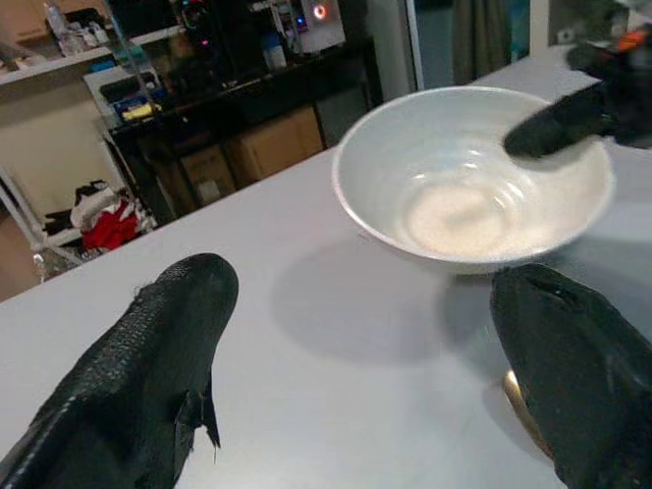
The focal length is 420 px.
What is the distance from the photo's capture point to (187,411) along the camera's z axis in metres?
0.065

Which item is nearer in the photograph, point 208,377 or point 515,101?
point 208,377

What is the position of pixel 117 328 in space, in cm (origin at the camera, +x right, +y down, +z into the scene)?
(-3.4, 1.3, 6.7)

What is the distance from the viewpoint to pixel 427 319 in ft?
0.957

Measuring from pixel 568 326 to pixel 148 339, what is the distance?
0.071 meters

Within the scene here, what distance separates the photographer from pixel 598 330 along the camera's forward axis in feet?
0.221

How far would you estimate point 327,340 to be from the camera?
0.296 m

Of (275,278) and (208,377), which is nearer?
(208,377)

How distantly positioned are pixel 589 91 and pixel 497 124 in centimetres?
7.3

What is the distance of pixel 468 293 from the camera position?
0.306m

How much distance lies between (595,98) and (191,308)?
0.812 ft

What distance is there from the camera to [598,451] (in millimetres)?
66

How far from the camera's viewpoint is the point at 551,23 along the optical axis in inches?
49.03

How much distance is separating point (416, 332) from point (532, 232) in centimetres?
9.9

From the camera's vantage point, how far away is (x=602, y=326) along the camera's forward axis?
67 millimetres

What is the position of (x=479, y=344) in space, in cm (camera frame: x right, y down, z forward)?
(9.4, 6.1, 26.0)

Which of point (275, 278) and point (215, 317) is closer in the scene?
point (215, 317)

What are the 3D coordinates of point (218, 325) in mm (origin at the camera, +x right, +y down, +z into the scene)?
(-23, 17, 88)

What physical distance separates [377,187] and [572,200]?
4.93 inches

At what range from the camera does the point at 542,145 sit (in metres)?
0.267

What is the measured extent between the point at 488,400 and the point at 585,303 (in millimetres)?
176
